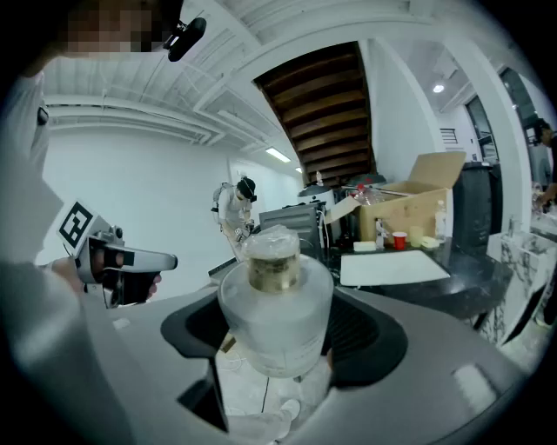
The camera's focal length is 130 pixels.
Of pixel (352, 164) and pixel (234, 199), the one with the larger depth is pixel (352, 164).
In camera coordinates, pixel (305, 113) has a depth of 1.52 meters.
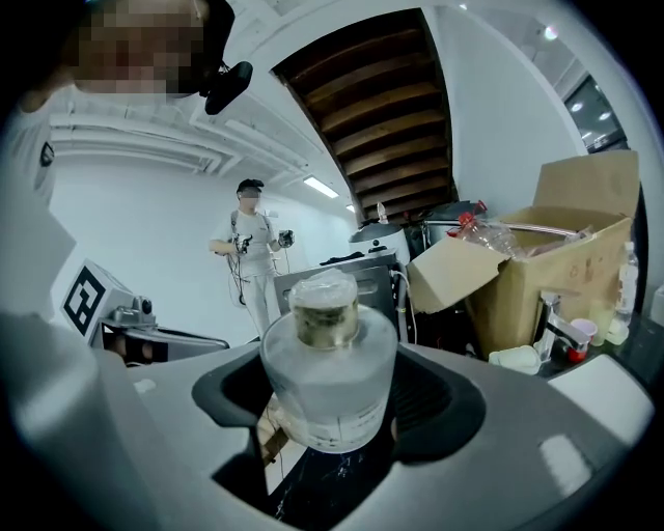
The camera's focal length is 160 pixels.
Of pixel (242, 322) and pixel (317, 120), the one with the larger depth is pixel (242, 322).
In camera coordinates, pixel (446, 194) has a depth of 1.86 meters.
